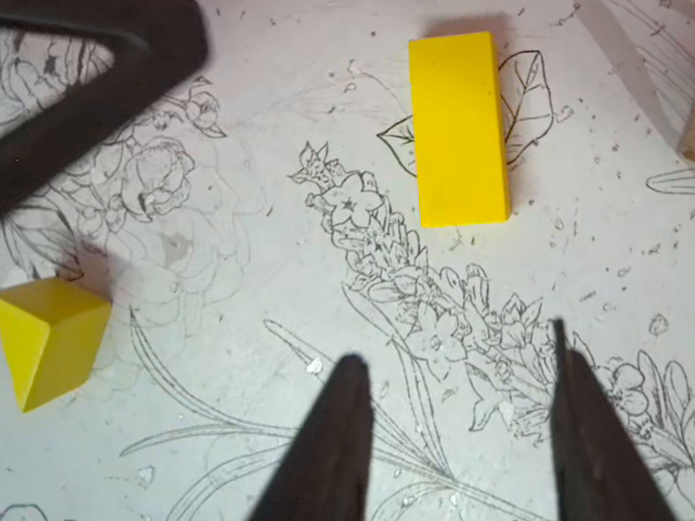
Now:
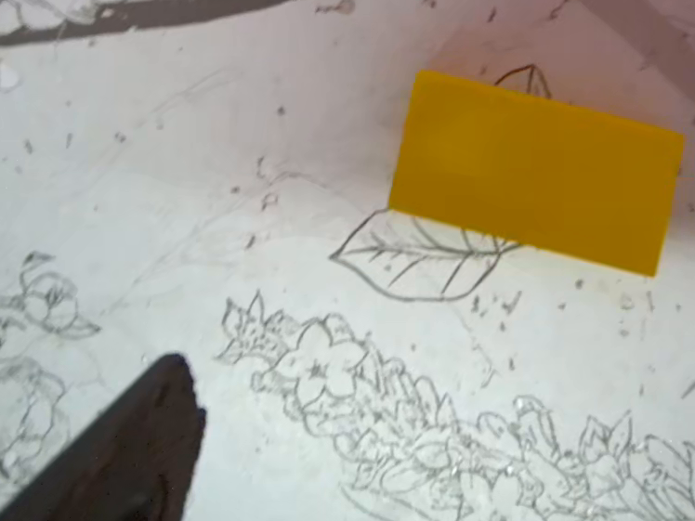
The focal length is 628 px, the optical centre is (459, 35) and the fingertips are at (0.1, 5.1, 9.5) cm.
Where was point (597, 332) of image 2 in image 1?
[534, 238]
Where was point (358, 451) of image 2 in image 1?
[359, 265]
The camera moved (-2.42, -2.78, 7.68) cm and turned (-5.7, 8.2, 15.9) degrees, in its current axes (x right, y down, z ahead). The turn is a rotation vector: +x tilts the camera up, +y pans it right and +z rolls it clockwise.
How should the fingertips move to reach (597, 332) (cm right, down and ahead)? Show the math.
In image 1: (534, 238)
Lens distortion: small
With the camera's turn undone = (534, 238) rotated by (5.7, -8.2, -15.9) degrees = (486, 155)
Shift in y = 155 - 332 = -177 px
Pixels from centre = 155 - 35 = 120 px
Depth = (focal length * move down - pixels from centre * move ahead) / shift = (628 * (-2.78) - 120 * 7.68) / (-177) = (-1745.84 - 921.6) / (-177) = -2667.44 / (-177) = 15.1 cm
Right of the camera ~ 3.3 cm
Down from the camera ~ 6.7 cm
Offset = (right, down, depth) - fingertips = (3.3, 6.7, 15.1) - (0.1, 5.1, 9.5) = (3.2, 1.6, 5.6) cm
Is that point where the fingertips would close? no
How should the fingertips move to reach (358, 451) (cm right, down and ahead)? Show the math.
In image 1: (359, 265)
Lens distortion: small
With the camera's turn undone = (359, 265) rotated by (5.7, -8.2, -15.9) degrees = (329, 233)
Shift in y = 233 - 451 = -218 px
Pixels from centre = 233 - 35 = 198 px
Depth = (focal length * move down - pixels from centre * move ahead) / shift = (628 * (-2.78) - 198 * 7.68) / (-218) = (-1745.84 - 1520.64) / (-218) = -3266.48 / (-218) = 15.0 cm
Right of the camera ~ -2.4 cm
Down from the camera ~ 9.3 cm
Offset = (right, down, depth) - fingertips = (-2.4, 9.3, 15.0) - (0.1, 5.1, 9.5) = (-2.5, 4.2, 5.5) cm
Is that point where the fingertips would close? no
